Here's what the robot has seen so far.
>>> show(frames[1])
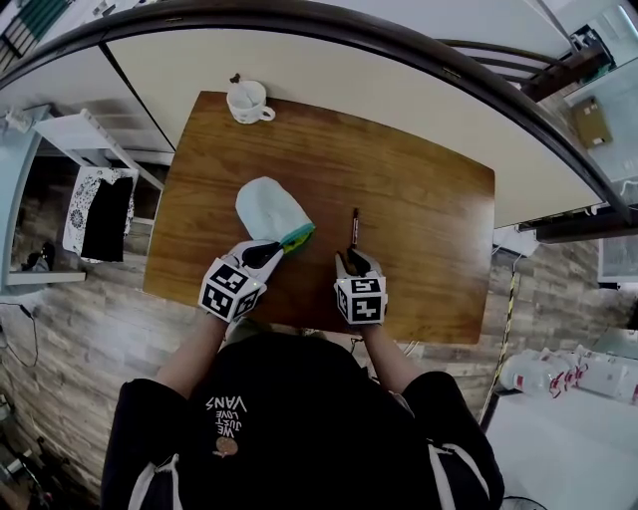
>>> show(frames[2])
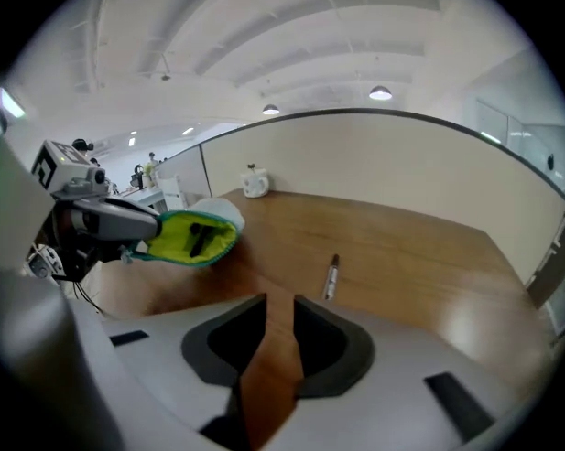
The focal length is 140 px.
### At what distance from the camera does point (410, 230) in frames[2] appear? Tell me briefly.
Roughly 9.4 in from the viewpoint.

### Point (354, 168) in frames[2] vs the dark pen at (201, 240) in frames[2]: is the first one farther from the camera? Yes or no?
Yes.

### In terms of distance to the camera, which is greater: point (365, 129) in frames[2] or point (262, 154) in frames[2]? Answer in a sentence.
Point (262, 154) in frames[2] is the more distant one.

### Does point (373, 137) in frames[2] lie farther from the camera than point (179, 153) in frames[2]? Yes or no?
No.

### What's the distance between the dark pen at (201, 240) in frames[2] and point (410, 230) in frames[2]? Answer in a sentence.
The distance is about 15.6 in.

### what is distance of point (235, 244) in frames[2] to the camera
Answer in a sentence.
It's roughly 9.9 in from the lens.

